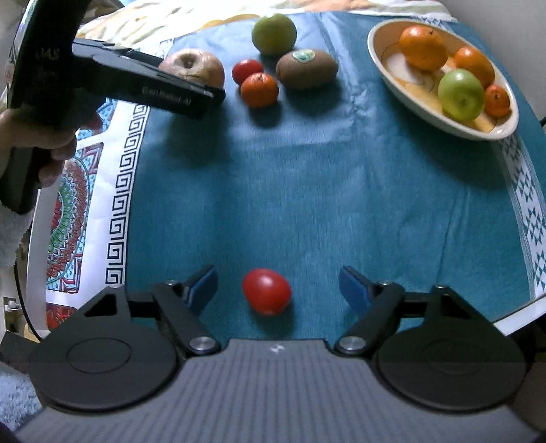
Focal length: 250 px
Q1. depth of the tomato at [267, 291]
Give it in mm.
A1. approximately 166 millimetres

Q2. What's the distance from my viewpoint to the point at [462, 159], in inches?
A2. approximately 8.0 inches

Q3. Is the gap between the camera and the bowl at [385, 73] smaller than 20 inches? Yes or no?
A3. yes

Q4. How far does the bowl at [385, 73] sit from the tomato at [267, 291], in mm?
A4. approximately 220 millimetres

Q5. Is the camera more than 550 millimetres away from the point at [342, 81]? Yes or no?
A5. no

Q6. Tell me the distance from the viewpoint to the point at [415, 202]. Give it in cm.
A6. approximately 19.5 centimetres

